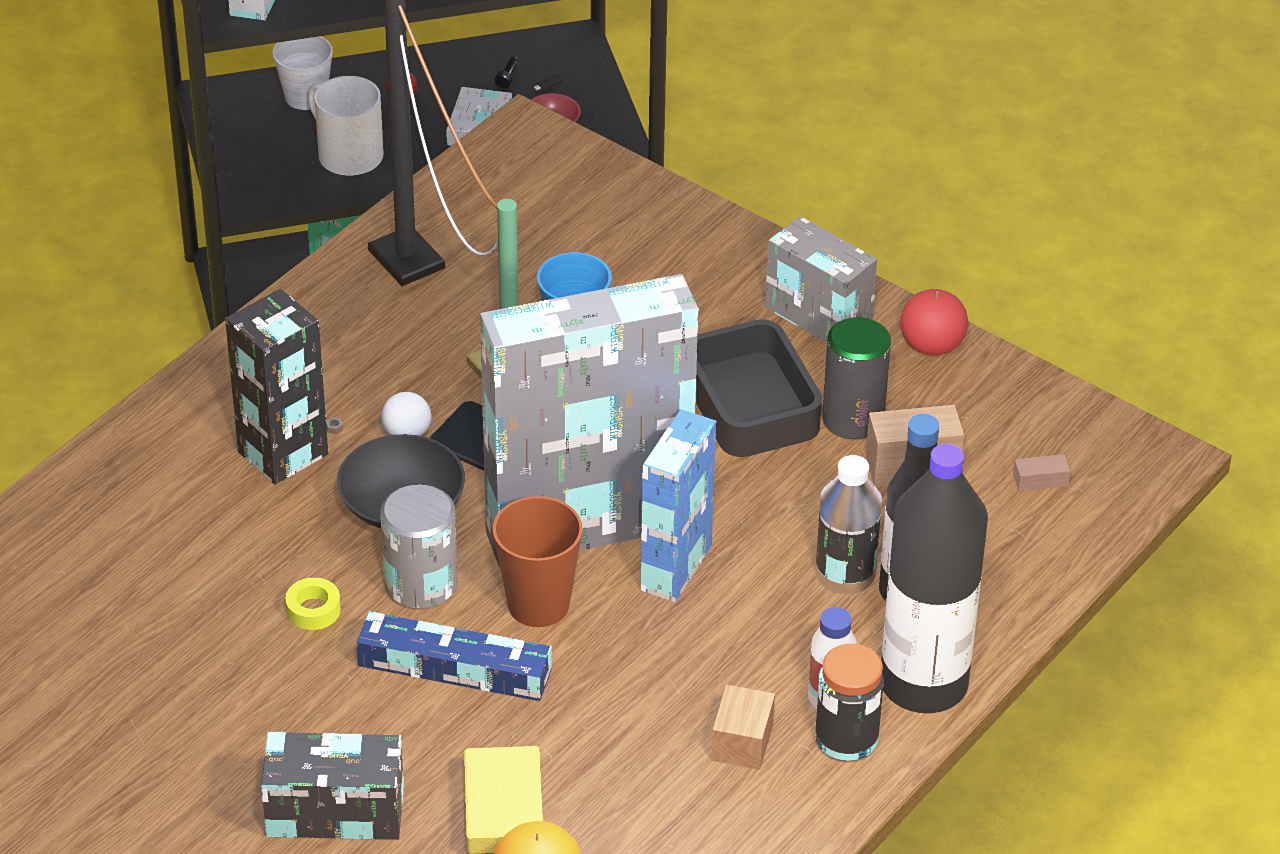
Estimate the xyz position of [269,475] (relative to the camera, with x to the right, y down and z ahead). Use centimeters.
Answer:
(-38.5, 5.0, 360.7)

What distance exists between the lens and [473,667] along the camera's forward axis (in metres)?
3.387

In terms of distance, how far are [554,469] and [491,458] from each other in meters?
0.064

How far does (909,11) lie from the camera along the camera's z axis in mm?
5448

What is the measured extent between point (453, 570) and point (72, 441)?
1.528ft

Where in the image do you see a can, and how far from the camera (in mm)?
(855, 375), 3598 mm

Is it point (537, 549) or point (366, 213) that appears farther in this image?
point (366, 213)

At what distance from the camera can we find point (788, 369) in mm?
3715

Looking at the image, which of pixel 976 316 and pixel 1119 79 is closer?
pixel 976 316

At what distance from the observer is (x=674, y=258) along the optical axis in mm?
3872

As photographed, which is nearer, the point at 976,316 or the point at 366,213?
the point at 366,213

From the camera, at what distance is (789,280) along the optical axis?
3.759 m

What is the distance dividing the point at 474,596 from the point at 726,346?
43.6cm

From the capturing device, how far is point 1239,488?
4695 mm

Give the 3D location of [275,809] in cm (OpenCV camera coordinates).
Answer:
(-34.1, 35.8, 324.4)

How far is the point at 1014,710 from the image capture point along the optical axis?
14.448 ft

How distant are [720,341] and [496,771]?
2.113ft

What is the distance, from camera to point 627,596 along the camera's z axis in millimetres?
3501
